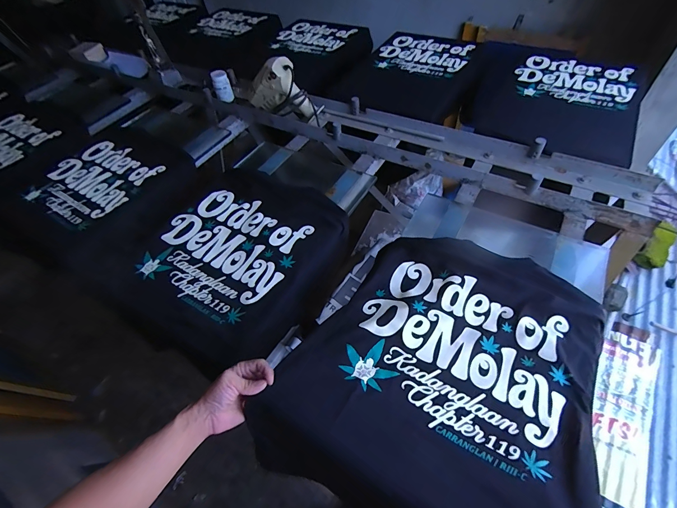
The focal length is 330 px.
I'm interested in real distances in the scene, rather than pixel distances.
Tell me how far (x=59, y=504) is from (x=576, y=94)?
1577 millimetres

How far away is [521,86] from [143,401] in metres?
2.073

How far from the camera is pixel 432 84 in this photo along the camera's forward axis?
123.6cm

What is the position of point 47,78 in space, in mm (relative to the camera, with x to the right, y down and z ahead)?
(-1660, -1004, 1877)

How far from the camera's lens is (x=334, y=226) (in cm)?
81.3

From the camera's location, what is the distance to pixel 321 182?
1208 millimetres

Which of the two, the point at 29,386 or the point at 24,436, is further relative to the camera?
the point at 29,386

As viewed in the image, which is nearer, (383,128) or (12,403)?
(383,128)

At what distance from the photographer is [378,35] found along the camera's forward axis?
243.6 centimetres

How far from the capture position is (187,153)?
3.567 feet

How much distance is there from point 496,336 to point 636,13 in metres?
2.066

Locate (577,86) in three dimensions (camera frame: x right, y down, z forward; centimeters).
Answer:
(83.6, -58.7, 114.9)

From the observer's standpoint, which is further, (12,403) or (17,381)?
(17,381)

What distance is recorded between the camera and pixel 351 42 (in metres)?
1.586

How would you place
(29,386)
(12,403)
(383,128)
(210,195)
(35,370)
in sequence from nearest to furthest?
(210,195)
(383,128)
(12,403)
(29,386)
(35,370)

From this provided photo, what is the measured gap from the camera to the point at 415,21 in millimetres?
2224

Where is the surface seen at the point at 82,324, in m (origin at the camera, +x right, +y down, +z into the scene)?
(-1.288, 0.357, 1.653)

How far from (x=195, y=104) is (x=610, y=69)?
5.256 feet

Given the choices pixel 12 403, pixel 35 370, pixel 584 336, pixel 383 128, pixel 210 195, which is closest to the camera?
pixel 584 336

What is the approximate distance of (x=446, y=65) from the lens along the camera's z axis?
133.5 cm

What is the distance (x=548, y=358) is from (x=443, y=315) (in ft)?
0.602

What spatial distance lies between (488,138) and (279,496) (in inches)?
57.32

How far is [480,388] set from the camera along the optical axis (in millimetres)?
526
